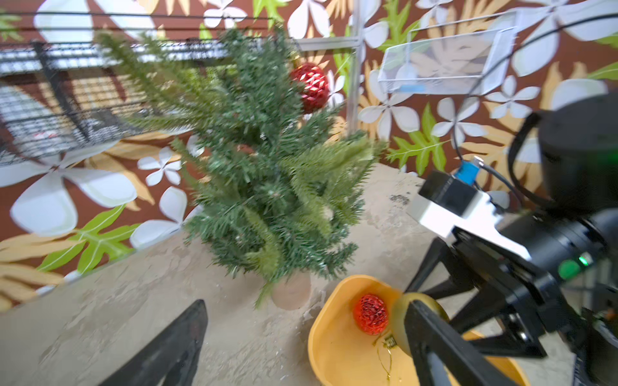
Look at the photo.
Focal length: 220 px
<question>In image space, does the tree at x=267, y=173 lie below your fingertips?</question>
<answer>Nope</answer>
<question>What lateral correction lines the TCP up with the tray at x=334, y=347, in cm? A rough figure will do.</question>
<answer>right 4</answer>
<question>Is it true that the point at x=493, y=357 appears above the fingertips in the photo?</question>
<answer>Nope</answer>
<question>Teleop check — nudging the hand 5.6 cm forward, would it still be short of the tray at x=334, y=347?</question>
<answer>Yep</answer>
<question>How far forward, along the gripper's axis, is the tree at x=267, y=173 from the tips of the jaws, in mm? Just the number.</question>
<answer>157</answer>
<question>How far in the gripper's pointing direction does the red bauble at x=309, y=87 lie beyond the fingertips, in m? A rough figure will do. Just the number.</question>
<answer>0.20</answer>
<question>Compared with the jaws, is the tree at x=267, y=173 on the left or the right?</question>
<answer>left</answer>
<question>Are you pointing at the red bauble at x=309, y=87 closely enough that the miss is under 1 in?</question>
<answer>Nope</answer>
